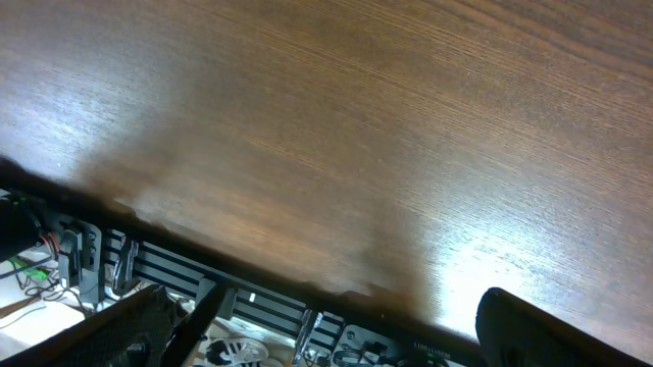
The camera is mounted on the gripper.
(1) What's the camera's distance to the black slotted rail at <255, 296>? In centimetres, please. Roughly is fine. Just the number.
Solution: 38
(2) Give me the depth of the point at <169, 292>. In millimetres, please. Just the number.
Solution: 404
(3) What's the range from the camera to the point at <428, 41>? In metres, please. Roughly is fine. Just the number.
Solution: 0.28
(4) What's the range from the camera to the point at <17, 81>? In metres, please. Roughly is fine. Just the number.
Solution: 0.36
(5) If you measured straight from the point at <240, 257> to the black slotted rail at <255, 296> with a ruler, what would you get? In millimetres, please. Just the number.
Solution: 48
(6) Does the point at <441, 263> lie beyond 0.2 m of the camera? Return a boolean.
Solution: True
